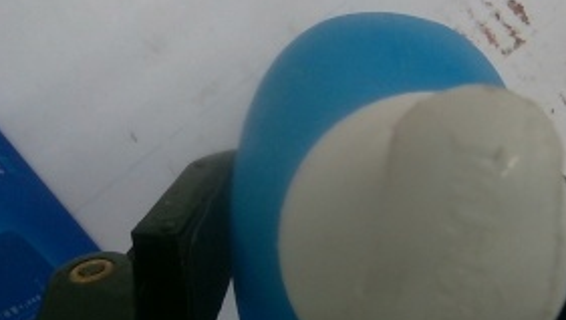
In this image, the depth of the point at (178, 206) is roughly 7.9 cm.
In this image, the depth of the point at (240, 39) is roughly 23.3 cm.
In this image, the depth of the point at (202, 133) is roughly 23.5 cm.
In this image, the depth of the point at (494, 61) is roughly 22.6 cm.
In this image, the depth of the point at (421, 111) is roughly 3.3 cm.
